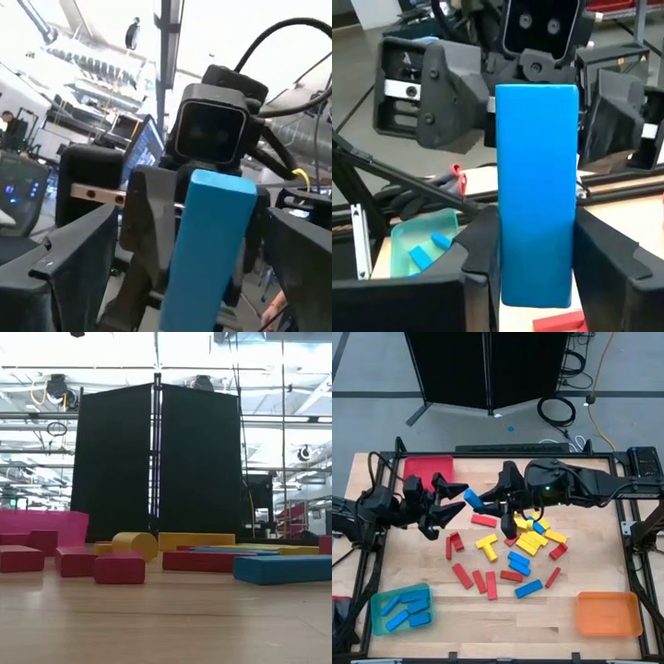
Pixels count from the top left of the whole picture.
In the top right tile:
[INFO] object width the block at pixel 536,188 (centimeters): 2.4
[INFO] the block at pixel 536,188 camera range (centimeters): 9.1
